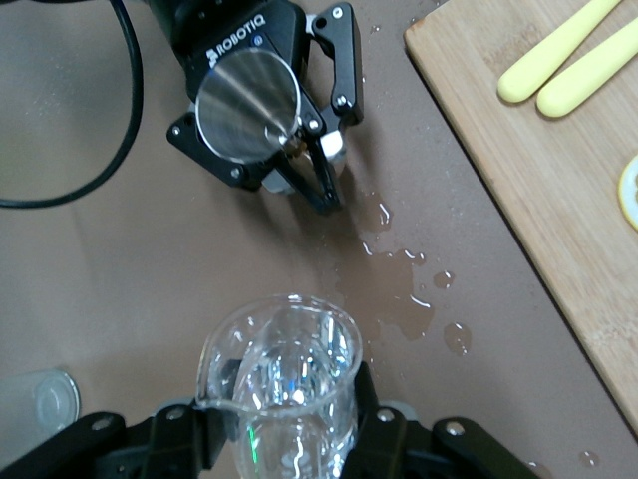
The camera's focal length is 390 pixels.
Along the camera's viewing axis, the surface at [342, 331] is 16.7 centimeters out.
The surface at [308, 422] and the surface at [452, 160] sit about 21.3 centimeters from each other.
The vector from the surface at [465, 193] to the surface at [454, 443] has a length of 20.0 centimeters.
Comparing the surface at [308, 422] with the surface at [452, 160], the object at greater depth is the surface at [452, 160].
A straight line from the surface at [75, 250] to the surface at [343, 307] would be 28.5 centimeters long.
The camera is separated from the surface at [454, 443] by 10.1 centimeters.
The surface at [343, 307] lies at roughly 28.9 centimeters from the camera.
